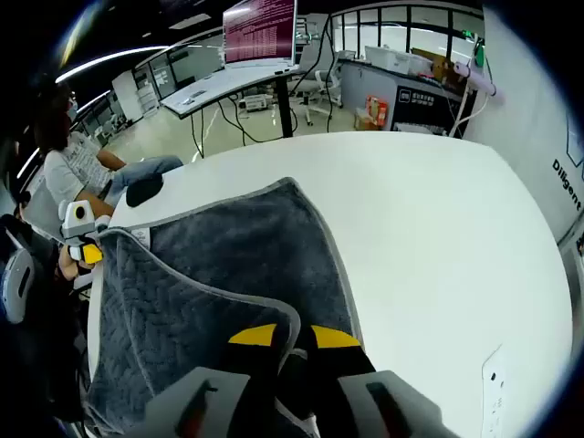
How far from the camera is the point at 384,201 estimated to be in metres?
0.237

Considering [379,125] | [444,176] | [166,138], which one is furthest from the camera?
[166,138]

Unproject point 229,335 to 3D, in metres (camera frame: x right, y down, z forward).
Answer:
(-0.057, 0.089, 0.148)

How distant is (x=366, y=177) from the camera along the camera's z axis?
264 mm

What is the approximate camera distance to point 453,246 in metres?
0.189

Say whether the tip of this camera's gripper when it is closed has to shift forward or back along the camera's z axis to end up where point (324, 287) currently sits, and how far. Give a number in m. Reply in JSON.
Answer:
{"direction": "forward", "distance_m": 0.040}

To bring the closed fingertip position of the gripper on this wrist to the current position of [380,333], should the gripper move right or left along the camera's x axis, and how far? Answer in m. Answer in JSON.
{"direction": "right", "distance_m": 0.069}

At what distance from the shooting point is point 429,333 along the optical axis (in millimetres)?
141

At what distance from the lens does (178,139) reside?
2.034 metres

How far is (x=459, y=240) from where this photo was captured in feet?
0.630

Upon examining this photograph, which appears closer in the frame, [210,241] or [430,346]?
[430,346]

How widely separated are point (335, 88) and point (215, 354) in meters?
2.476

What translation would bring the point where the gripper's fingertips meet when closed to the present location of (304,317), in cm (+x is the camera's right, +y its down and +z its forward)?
(-0.2, 1.5, 2.7)

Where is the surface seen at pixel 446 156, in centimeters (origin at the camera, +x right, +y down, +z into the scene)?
(34.0, -17.6, 30.1)

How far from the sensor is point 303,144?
32.5cm

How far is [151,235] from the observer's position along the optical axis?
21.2 centimetres

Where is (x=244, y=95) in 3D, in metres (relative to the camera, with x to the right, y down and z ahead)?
(-0.745, -2.103, 2.261)

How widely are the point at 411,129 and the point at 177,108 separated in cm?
194.4

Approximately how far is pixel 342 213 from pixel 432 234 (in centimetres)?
12.6

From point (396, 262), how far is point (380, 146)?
0.789 feet

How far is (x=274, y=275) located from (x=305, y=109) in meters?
2.211

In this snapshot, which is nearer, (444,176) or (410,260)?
(410,260)

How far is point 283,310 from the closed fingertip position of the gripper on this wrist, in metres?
0.034

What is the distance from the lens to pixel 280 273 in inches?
7.02

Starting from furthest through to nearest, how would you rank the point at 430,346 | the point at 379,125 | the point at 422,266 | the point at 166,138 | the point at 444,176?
1. the point at 166,138
2. the point at 379,125
3. the point at 444,176
4. the point at 422,266
5. the point at 430,346

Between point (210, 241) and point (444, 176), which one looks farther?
point (444, 176)

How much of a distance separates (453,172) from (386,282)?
0.975 feet
